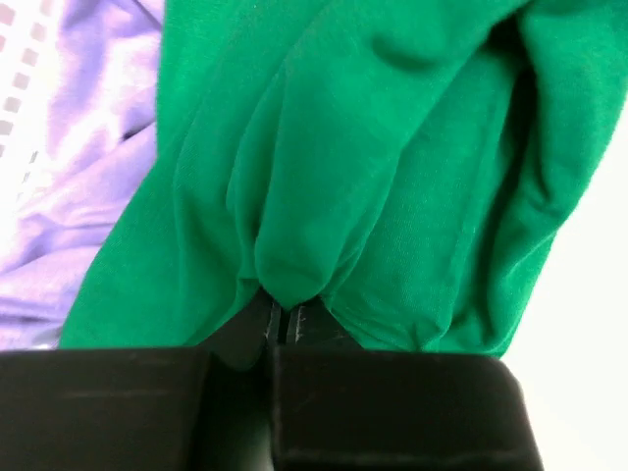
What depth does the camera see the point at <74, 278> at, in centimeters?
Estimated at 16.3 centimeters.
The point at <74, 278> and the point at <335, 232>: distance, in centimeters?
Just about 12.3 centimeters.
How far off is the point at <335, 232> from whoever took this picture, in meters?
0.105 meters from the camera.
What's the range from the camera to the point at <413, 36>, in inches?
It's 3.8 inches away.
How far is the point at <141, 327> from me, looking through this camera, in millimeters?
The depth is 142 millimeters.
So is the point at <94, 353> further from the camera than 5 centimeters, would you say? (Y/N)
N
